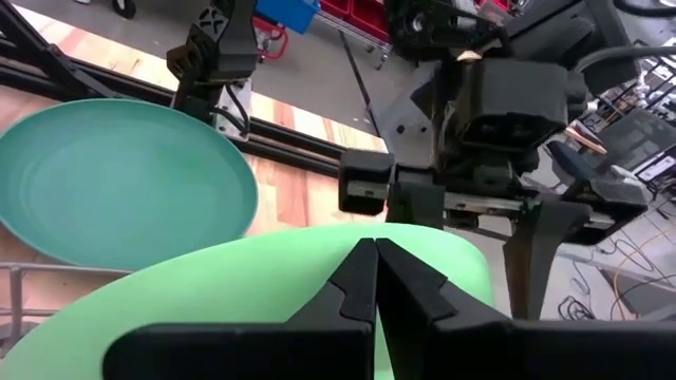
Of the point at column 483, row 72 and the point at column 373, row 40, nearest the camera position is the point at column 483, row 72.
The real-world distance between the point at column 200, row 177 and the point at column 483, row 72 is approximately 14.6 inches.
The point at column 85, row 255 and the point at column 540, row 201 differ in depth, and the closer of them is the point at column 540, row 201.
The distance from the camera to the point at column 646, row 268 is 130.0 inches.
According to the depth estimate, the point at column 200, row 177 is 17.5 inches from the camera.
